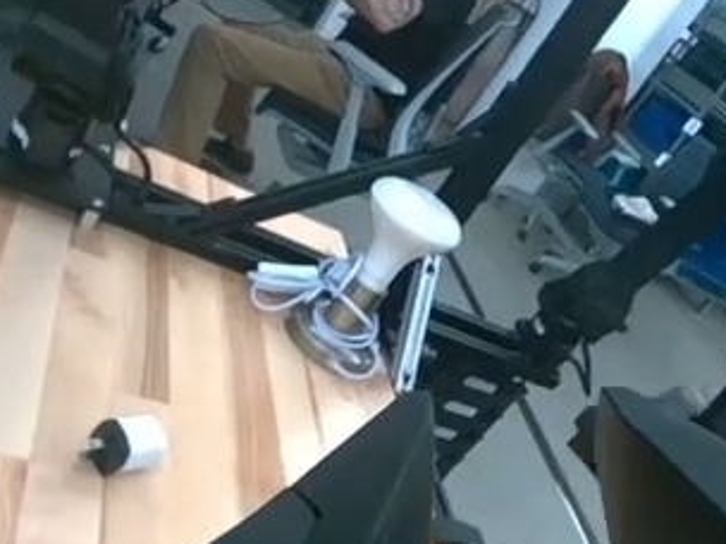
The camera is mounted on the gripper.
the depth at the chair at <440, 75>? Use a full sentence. The chair at <440, 75> has a depth from the camera of 235.7 centimetres.
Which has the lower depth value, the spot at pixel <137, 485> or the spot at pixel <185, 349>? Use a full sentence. Comparing how far the spot at pixel <137, 485> and the spot at pixel <185, 349> are from the camera, the nearer is the spot at pixel <137, 485>.
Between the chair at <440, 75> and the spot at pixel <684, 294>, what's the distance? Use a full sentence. A straight line from the chair at <440, 75> to the spot at pixel <684, 294> would be 388.0 centimetres long.
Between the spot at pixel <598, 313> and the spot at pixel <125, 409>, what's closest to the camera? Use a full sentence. In this photo, of the spot at pixel <598, 313> and the spot at pixel <125, 409>, the one closer to the camera is the spot at pixel <125, 409>.
